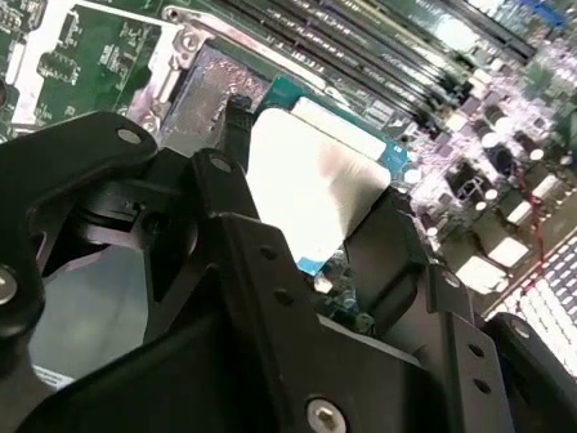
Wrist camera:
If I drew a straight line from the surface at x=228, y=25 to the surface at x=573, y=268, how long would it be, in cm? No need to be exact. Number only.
19
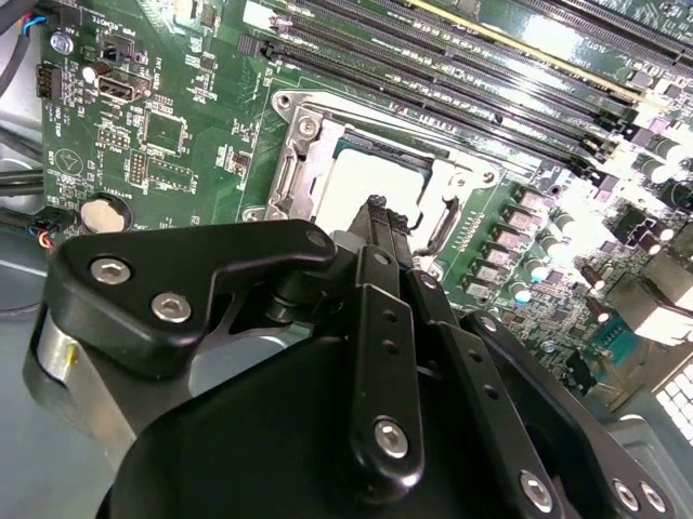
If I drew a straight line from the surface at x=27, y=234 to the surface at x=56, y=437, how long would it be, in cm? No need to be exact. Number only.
13
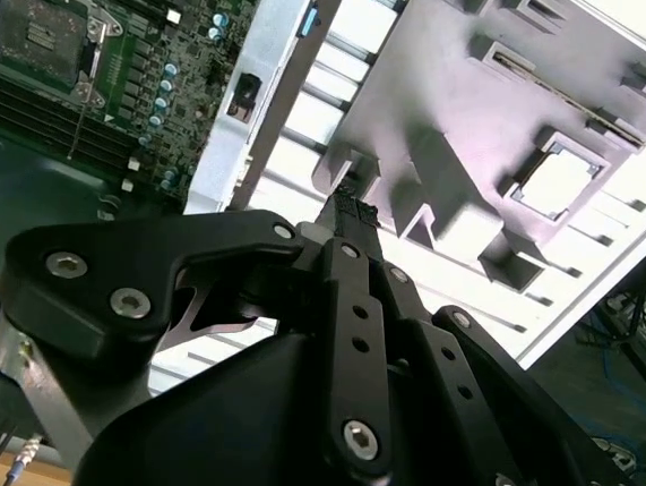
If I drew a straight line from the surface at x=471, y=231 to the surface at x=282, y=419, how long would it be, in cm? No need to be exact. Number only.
20
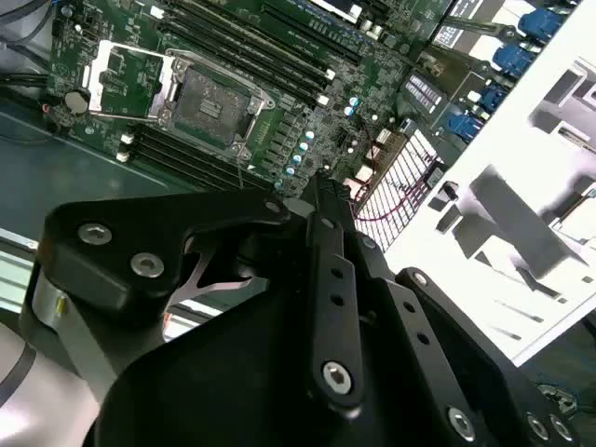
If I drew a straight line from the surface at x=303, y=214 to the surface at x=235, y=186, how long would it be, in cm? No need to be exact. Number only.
26
